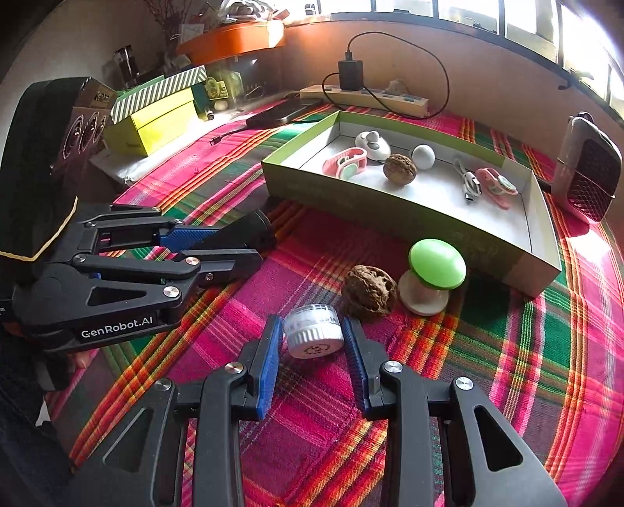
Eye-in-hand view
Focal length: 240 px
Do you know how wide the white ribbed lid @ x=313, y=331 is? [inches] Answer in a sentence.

The white ribbed lid @ x=313, y=331 has a width of 1.0in.

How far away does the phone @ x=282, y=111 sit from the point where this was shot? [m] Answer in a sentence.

The range from the camera to the phone @ x=282, y=111 is 0.341m.

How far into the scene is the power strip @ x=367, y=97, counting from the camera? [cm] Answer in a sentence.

The estimated depth of the power strip @ x=367, y=97 from the camera is 35.6cm.

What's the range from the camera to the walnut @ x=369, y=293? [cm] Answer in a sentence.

The walnut @ x=369, y=293 has a depth from the camera of 11.2cm.

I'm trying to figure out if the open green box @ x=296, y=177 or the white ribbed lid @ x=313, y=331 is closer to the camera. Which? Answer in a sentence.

Comparing the open green box @ x=296, y=177 with the white ribbed lid @ x=313, y=331, the nearer to the camera is the white ribbed lid.

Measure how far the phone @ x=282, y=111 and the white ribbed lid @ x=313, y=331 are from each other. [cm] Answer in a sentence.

The distance from the phone @ x=282, y=111 to the white ribbed lid @ x=313, y=331 is 37.0cm.

